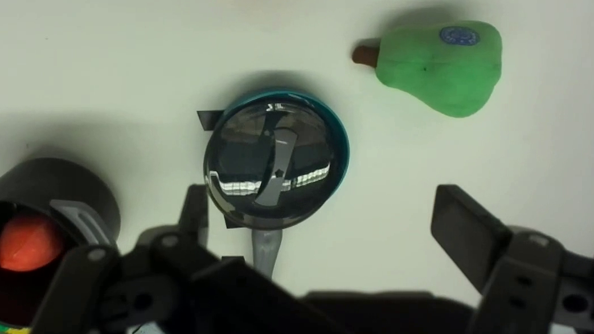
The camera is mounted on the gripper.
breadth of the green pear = 5.7 cm
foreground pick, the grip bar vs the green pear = the green pear
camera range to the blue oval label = 28.1 cm
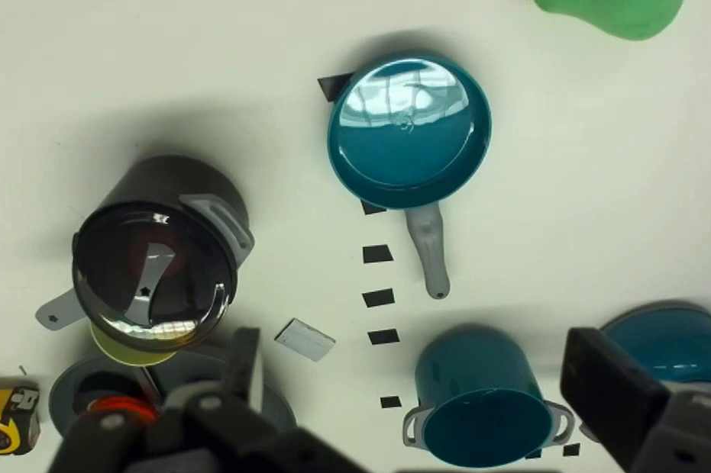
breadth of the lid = 11.5 cm
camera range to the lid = 40.8 cm
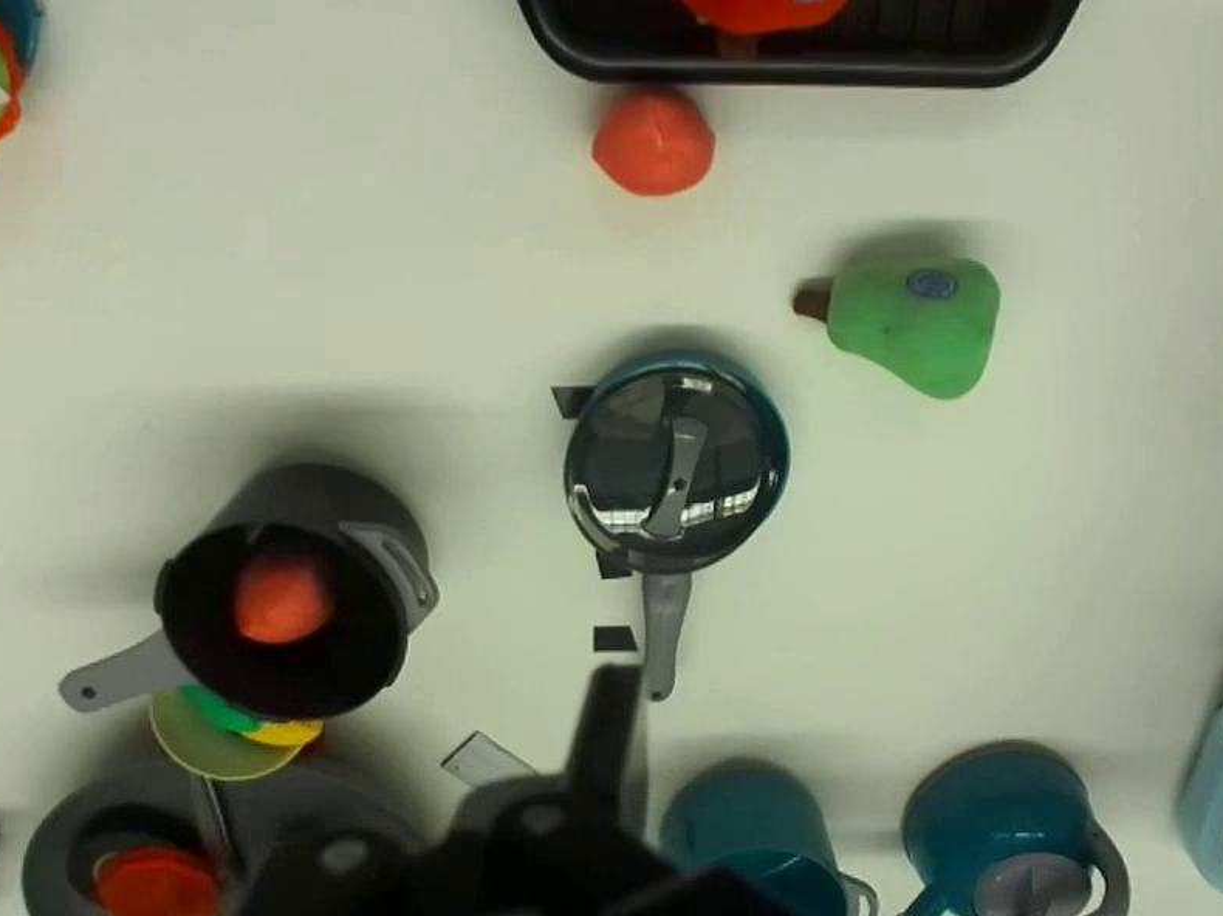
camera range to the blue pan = 63.3 cm
